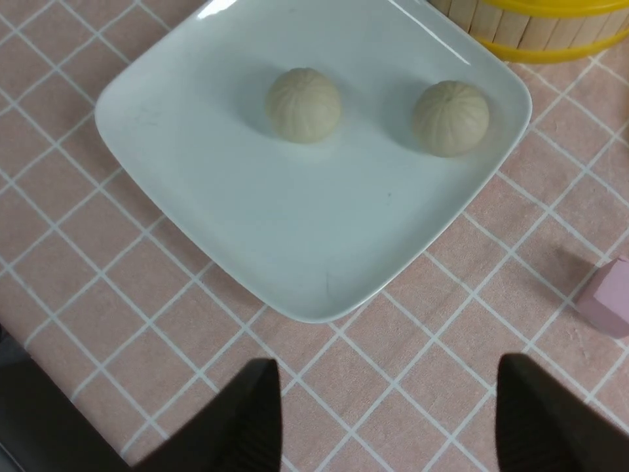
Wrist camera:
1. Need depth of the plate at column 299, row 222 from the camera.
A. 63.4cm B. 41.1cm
B
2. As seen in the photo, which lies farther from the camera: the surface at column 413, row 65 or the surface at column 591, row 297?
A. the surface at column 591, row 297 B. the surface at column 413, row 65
B
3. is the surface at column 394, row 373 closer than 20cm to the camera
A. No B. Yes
A
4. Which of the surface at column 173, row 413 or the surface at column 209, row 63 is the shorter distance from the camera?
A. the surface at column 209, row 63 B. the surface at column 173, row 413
B
